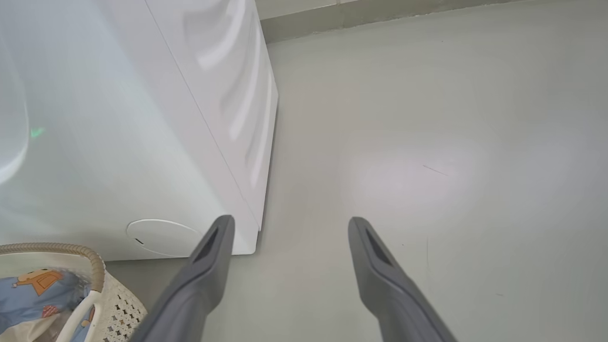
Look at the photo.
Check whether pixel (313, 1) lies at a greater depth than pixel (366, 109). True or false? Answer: True
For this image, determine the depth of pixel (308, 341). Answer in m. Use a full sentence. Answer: Looking through the camera, pixel (308, 341) is about 0.339 m away.
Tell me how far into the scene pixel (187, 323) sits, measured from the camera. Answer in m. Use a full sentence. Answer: In camera coordinates, pixel (187, 323) has a depth of 0.066 m.
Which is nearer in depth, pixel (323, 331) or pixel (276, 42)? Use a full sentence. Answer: Of pixel (323, 331) and pixel (276, 42), nearest the camera position is pixel (323, 331).
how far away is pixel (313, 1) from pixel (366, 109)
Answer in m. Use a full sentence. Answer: The segment joining pixel (366, 109) and pixel (313, 1) has a length of 0.477 m.
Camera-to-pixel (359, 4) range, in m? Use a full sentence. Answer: The depth of pixel (359, 4) is 0.841 m.
